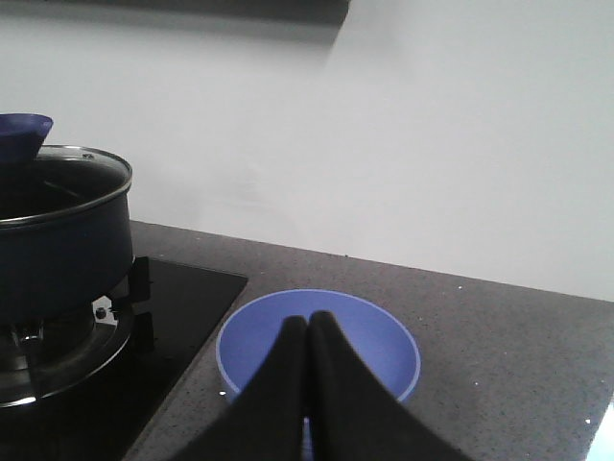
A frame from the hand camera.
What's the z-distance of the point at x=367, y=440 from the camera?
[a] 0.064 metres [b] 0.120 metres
a
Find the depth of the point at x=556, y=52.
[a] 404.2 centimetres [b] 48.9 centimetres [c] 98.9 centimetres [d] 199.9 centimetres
b
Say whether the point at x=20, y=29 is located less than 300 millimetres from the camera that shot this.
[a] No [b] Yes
a
